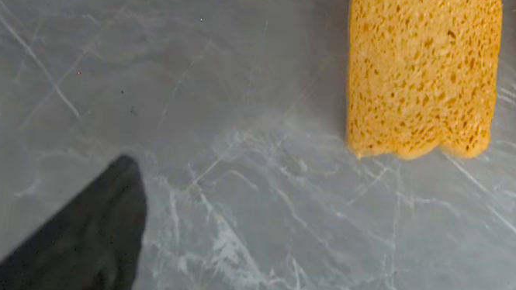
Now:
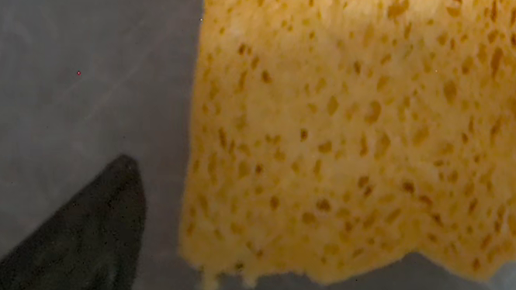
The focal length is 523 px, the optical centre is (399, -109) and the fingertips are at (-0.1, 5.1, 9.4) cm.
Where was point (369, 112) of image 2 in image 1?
[419, 86]
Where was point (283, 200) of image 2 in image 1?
[386, 121]
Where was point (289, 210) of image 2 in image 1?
[388, 125]
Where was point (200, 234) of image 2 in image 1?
[355, 133]
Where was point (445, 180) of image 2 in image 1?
[452, 113]
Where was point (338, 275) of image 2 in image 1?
[411, 154]
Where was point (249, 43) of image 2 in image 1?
[368, 58]
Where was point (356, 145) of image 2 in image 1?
[414, 99]
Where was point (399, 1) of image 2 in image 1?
[429, 39]
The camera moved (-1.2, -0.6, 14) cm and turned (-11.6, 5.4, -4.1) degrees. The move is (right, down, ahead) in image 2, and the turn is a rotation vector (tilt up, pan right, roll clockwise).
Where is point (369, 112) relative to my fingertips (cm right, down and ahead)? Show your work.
In image 1: (419, 86)
Lens distortion: small, but non-square pixels can throw off triangulation
Estimated depth ≈ 9.3 cm
Right of the camera ≈ -0.5 cm
Down from the camera ≈ 3.7 cm
From the fingertips = (right, down, depth) - fingertips = (-0.5, 3.7, 9.3) - (-0.1, 5.1, 9.4) = (-0.4, -1.4, -0.1) cm
Would the fingertips close on that exact spot? maybe
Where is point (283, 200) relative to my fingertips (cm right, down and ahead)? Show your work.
In image 1: (386, 121)
Lens distortion: small
Corrected for the turn = (386, 121) rotated by (11.6, -5.4, 4.1) degrees = (327, 2)
Parallax in y = 2 - 200 = -198 px
Pixels from centre = 2 - (-109) = 111 px
Depth = (focal length * move down - pixels from centre * move ahead) / parallax = (523 * (-0.6) - 111 * 14) / (-198) = (-313.8 - 1554) / (-198) = -1867.8 / (-198) = 9.4 cm
Right of the camera ≈ -2.1 cm
Down from the camera ≈ 5.2 cm
From the fingertips = (right, down, depth) - fingertips = (-2.1, 5.2, 9.4) - (-0.1, 5.1, 9.4) = (-2.0, 0.1, 0.0) cm
Would the fingertips close on that exact spot? maybe
